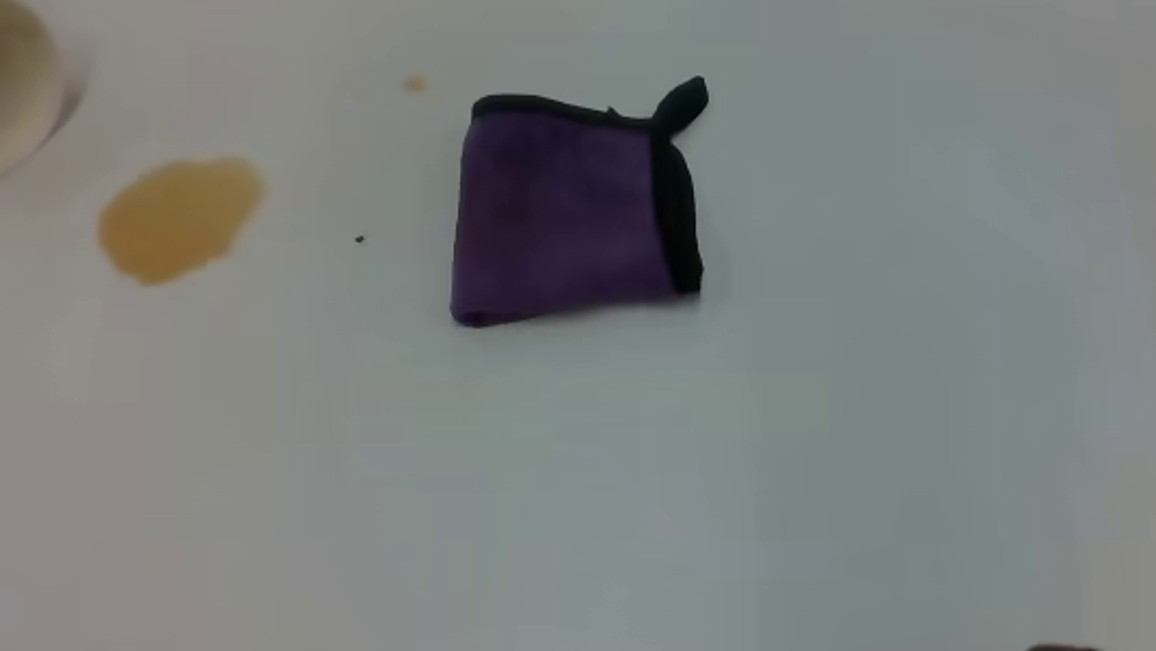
Seen from the camera, does reaching the rag from its right put the hand between the stain and the rag? Format: JSON
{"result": "no"}

To turn away from the stain, should the wrist camera pan right or left? Format: JSON
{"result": "right"}

